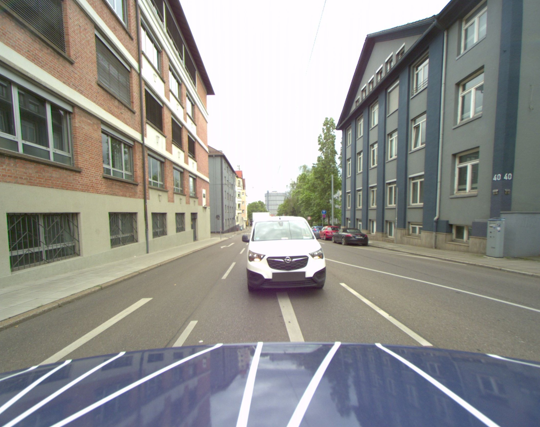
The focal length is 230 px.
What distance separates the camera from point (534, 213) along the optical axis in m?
10.5

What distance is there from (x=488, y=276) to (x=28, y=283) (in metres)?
13.9

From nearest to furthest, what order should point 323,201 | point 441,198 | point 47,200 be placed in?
1. point 47,200
2. point 441,198
3. point 323,201

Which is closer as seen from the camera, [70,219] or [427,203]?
[70,219]

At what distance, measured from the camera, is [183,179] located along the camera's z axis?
1958cm

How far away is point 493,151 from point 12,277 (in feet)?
59.4

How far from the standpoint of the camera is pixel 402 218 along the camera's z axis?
17.3 m

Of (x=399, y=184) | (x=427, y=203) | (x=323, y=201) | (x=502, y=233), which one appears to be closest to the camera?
(x=502, y=233)

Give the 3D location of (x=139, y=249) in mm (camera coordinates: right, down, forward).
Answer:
(-6933, 1919, 11772)

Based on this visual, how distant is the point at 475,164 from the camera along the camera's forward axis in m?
12.1

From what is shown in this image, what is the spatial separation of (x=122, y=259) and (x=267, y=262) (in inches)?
351

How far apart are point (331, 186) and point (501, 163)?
2978 cm

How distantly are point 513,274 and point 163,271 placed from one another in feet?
40.3

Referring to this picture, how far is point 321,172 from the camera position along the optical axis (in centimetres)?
4108

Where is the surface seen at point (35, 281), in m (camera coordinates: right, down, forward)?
(-6.70, 1.91, 6.14)

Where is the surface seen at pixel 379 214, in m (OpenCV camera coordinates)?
(9.48, 0.15, 20.48)

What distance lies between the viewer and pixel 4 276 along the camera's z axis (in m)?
5.39

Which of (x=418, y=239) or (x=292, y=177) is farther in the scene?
(x=292, y=177)

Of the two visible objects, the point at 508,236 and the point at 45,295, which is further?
the point at 508,236

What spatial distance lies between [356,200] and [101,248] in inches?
930

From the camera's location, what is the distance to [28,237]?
20.7 ft

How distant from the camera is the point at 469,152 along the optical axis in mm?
12428

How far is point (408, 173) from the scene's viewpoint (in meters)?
16.9
